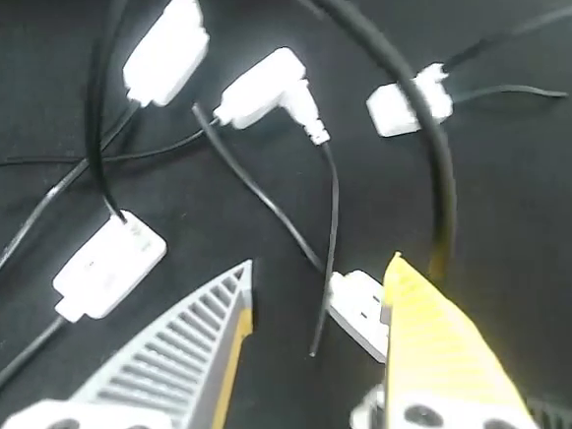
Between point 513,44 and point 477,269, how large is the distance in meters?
0.20

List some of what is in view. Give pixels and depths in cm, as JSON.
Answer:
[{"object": "white socket", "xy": [354, 306], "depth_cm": 24.8}]

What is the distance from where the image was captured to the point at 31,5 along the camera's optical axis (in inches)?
10.21

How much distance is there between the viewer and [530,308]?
0.998ft

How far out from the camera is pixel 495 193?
0.32m

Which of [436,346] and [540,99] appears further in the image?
[540,99]

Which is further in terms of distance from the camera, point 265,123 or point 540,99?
point 540,99

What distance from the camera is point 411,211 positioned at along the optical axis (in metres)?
0.30

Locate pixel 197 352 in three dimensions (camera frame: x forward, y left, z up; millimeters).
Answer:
(93, 18, -29)

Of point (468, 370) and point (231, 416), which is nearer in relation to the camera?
point (468, 370)

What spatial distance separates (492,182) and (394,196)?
0.270ft

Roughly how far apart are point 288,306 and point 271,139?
0.340 feet

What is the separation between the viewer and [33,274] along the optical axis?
223mm

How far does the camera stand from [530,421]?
7.3 cm

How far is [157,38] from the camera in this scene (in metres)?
0.25

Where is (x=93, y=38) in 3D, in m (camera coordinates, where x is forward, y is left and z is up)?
(0.265, 0.115, 0.105)

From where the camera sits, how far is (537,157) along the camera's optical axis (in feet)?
1.13
